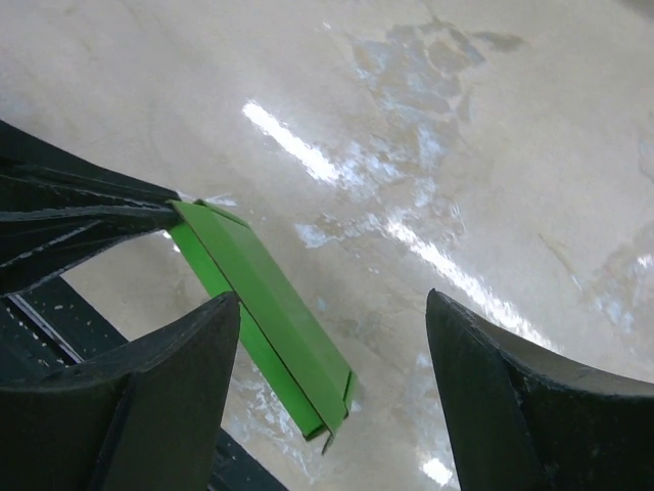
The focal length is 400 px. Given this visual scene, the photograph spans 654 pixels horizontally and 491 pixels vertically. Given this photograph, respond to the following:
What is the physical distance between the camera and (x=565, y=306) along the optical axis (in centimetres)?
25.9

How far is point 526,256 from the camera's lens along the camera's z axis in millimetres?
264

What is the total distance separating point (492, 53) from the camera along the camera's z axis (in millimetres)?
277

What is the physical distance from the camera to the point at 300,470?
0.266m

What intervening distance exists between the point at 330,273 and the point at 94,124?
21.2 centimetres

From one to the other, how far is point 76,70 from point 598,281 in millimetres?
406

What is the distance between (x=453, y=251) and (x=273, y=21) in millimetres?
211

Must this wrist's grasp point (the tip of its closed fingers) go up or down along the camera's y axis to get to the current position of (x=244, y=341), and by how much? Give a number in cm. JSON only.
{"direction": "down", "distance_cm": 2.3}

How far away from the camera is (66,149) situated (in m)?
0.301

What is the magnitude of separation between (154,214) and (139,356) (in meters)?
0.108

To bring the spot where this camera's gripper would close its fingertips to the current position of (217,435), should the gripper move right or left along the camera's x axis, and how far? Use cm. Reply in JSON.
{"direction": "left", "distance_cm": 3.4}

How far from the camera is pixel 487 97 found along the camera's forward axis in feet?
0.902

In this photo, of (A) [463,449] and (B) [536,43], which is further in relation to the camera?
(B) [536,43]

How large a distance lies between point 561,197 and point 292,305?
0.190 m

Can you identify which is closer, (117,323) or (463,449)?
(463,449)

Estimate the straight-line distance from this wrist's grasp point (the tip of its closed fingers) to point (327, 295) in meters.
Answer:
0.125

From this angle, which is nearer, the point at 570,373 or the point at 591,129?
the point at 570,373

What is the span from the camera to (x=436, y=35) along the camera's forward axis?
28.2 centimetres

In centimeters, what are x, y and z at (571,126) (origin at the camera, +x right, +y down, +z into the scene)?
(16.0, -8.5, 26.8)

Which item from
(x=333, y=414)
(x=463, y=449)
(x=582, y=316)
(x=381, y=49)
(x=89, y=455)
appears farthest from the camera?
(x=381, y=49)

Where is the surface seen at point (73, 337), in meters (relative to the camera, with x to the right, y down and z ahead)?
(-0.198, 0.064, 0.301)

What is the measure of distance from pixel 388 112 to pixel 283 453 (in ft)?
0.801

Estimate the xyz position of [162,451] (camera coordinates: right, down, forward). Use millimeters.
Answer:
(-36, 41, 82)

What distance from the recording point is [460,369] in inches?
4.19

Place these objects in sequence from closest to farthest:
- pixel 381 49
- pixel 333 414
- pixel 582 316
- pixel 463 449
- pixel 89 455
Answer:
pixel 89 455 < pixel 463 449 < pixel 333 414 < pixel 582 316 < pixel 381 49

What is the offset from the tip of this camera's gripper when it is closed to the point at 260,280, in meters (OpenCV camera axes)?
(-0.037, -0.003, 0.057)

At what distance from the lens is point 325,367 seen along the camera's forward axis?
21.2 centimetres
